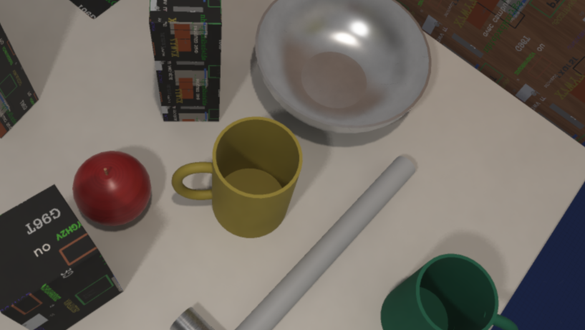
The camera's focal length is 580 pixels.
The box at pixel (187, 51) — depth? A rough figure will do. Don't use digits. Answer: Fifty-one centimetres.
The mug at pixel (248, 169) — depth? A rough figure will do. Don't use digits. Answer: Sixty centimetres.
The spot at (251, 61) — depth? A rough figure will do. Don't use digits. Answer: Sixty-six centimetres.
